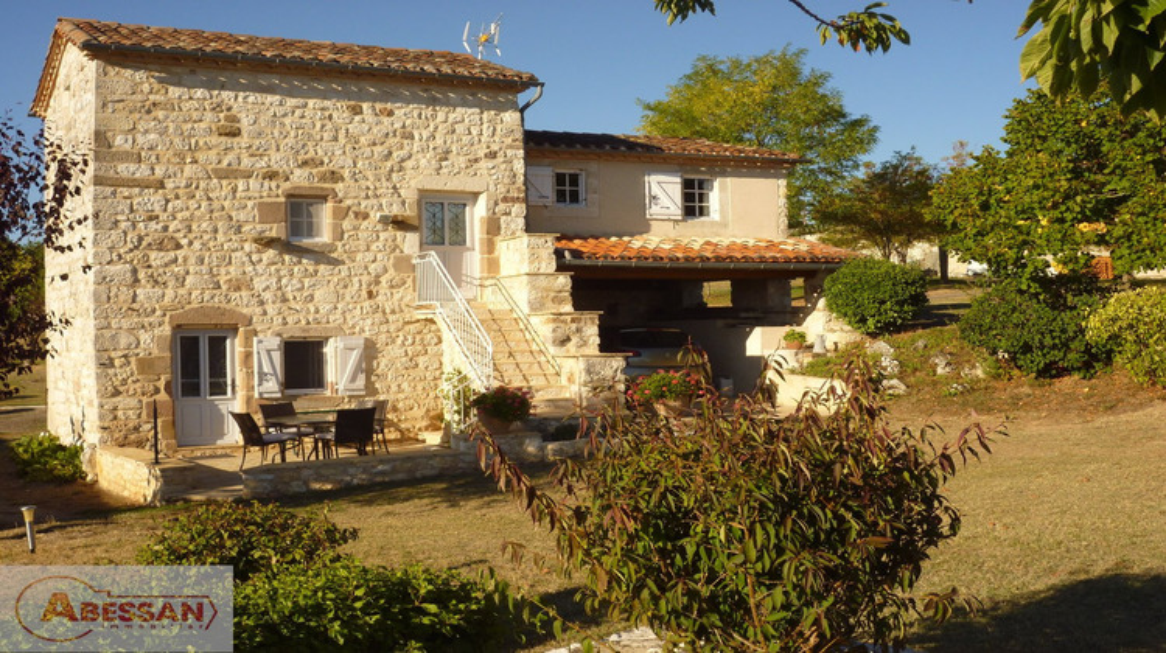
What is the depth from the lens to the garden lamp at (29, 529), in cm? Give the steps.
Opposite edges: (29, 505), (29, 553)
Actual size across the line of sight ≈ 38.8 cm
Apparent size = 553 - 505 = 48 px
Focal length ≈ 1070 px
Depth = focal length × actual size / apparent size = 1070 × 38.8 / 48 = 864.9 cm
